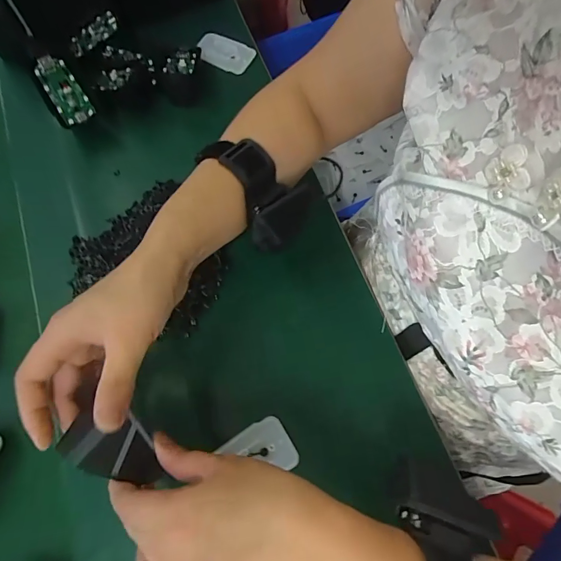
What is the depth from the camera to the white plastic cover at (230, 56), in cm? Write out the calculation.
Edges: (199, 41), (250, 65)
True size parallel to the image plane ≈ 6.8 cm
Size in pixels = sqrt((250 - 199)^2 + (65 - 41)^2) = 56 px
Focal length ≈ 380 px
Depth = focal length * true size / size in pixels = 380 * 6.8 / 56 = 46.1 cm
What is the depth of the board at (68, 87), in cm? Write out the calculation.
Edges: (39, 57), (83, 124)
True size parallel to the image plane ≈ 7.9 cm
Size in pixels = sqrt((83 - 39)^2 + (124 - 57)^2) = 80 px
Depth = focal length * true size / size in pixels = 380 * 7.9 / 80 = 37.5 cm
